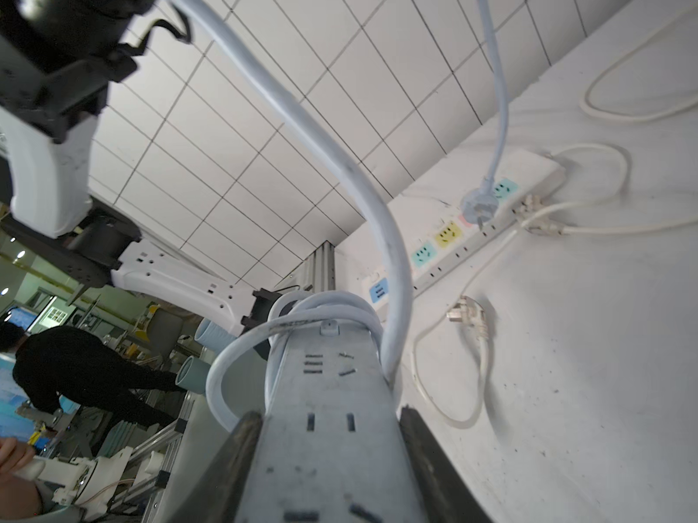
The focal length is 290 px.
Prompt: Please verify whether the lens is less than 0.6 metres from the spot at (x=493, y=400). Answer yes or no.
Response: yes

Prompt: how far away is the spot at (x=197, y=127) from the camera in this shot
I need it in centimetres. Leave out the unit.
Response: 56.6

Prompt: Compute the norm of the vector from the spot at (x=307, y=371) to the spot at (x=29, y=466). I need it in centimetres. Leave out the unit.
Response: 100.7

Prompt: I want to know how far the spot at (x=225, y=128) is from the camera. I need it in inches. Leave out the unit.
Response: 22.6

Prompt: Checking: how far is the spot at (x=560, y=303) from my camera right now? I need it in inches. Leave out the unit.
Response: 12.4

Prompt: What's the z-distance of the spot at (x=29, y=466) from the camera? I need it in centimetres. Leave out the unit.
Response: 64.4

